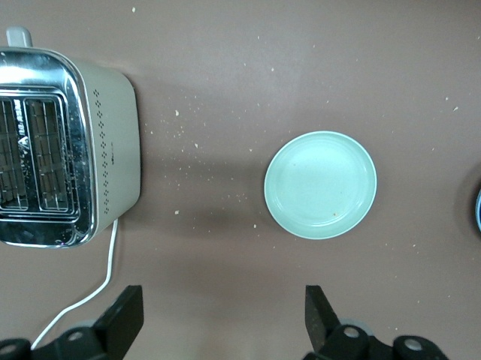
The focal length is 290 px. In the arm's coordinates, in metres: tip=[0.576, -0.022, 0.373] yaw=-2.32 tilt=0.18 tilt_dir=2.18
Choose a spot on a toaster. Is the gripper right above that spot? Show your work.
Toaster: at (71, 144)
Going straight down, the gripper lands at: (245, 162)
Offset right in the image ≈ -0.201 m
Offset up in the image ≈ 0.062 m
Image right, in the arm's axes = (cos(yaw), sin(yaw)) = (cos(-2.32), sin(-2.32)) = (-0.681, -0.732)
Image up, in the arm's axes = (-sin(yaw), cos(yaw)) = (0.732, -0.681)
Move = offset right × image right + offset up × image up = -0.201 × (-0.681, -0.732) + 0.062 × (0.732, -0.681) = (0.182, 0.105) m
Target = tip + move = (0.576, -0.022) + (0.182, 0.105) = (0.758, 0.083) m
Length of the move = √(0.182² + 0.105²) = 0.210 m
Lined up (within 0.02 m)? 0.210 ≥ 0.02, so no
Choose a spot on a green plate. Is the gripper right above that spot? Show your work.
Green plate: at (321, 180)
Going straight down, the gripper lands at: (245, 162)
Offset right in the image ≈ 0.139 m
Offset up in the image ≈ -0.035 m
Image right, in the arm's axes = (cos(yaw), sin(yaw)) = (cos(-2.32), sin(-2.32)) = (-0.681, -0.732)
Image up, in the arm's axes = (-sin(yaw), cos(yaw)) = (0.732, -0.681)
Move = offset right × image right + offset up × image up = 0.139 × (-0.681, -0.732) + (-0.035) × (0.732, -0.681) = (-0.120, -0.078) m
Target = tip + move = (0.576, -0.022) + (-0.120, -0.078) = (0.456, -0.100) m
Length of the move = √((-0.120)² + (-0.078)²) = 0.143 m
Lined up (within 0.02 m)? 0.143 ≥ 0.02, so no
